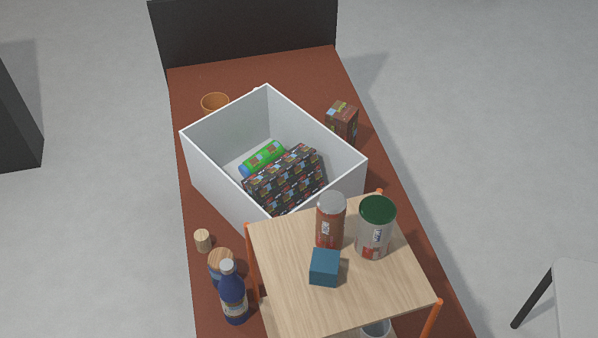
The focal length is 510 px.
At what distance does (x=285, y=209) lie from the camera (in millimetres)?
1361

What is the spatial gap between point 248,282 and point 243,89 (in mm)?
762

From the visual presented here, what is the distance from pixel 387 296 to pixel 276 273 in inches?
8.10

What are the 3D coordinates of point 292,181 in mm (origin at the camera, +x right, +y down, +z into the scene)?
(-18, 33, 1342)

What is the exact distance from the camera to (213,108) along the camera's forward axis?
163.5cm

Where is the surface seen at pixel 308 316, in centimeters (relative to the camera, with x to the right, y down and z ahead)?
(1.6, 25.6, 87.7)

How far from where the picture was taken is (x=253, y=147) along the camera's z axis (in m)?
1.590

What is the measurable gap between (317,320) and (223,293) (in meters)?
0.303

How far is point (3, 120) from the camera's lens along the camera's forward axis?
2210 millimetres

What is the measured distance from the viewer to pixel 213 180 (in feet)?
4.337

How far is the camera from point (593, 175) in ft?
7.908

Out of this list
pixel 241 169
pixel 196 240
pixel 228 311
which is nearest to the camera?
pixel 228 311

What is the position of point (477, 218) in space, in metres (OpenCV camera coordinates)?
(0.791, 0.219, 2.249)

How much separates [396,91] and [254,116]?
1506mm

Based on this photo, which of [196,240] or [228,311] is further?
[196,240]

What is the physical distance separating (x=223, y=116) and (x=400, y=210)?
561 mm

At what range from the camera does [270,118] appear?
1548 millimetres

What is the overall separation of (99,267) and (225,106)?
1099 mm

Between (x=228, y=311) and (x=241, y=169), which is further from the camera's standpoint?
(x=241, y=169)

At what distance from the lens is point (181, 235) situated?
7.207 feet

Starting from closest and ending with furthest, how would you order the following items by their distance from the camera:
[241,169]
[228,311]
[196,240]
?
[228,311]
[196,240]
[241,169]

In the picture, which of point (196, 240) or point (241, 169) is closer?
point (196, 240)

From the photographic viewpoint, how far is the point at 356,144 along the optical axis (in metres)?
1.602
